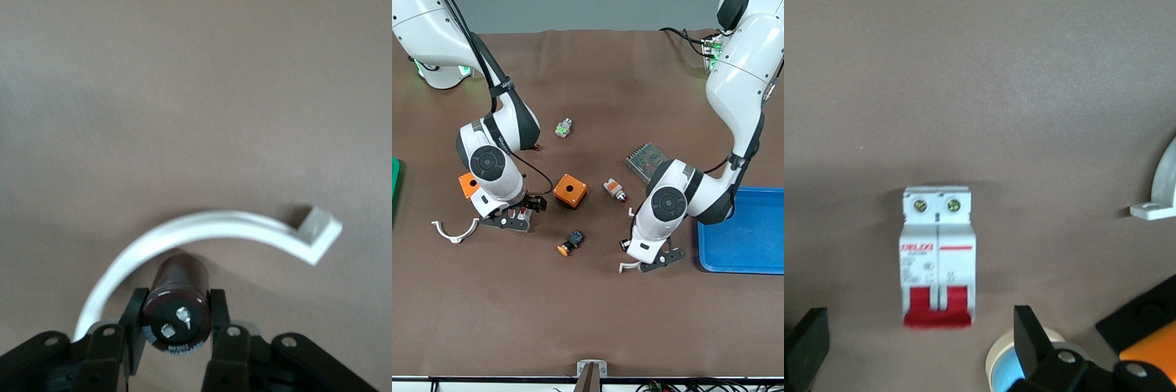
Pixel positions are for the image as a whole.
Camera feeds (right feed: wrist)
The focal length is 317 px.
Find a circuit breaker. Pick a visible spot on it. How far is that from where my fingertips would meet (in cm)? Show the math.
Where the fingertips would meet: pixel (921, 312), depth ≈ 16.4 cm
Circuit breaker: pixel (937, 257), depth ≈ 14.7 cm
Ahead = object depth - fingertip depth = 14.7 - 16.4 = -1.7 cm
Right of the fingertips ≈ 0.9 cm
Down from the fingertips ≈ -3.2 cm
Distance = sqrt(ahead^2 + right^2 + down^2) = sqrt((-1.7)^2 + 0.9^2 + (-3.2)^2) = 3.7 cm
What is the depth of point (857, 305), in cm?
22.0
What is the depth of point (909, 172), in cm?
20.3
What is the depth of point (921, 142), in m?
0.200
